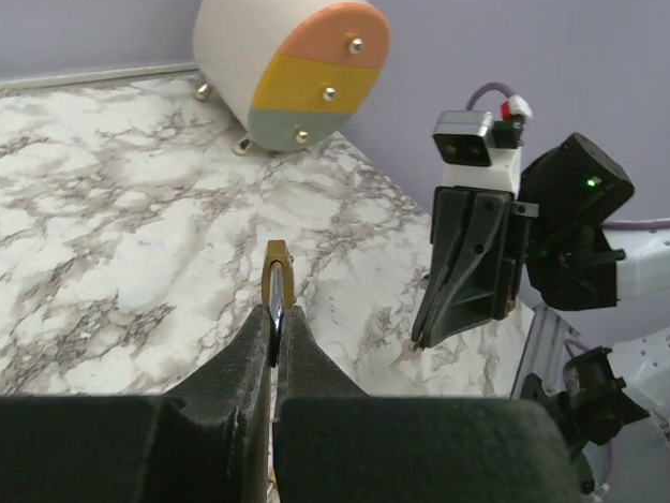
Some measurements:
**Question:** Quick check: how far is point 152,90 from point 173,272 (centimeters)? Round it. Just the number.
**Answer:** 34

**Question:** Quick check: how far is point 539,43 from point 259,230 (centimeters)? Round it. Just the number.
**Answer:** 52

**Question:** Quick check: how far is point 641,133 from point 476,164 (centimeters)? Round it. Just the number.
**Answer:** 51

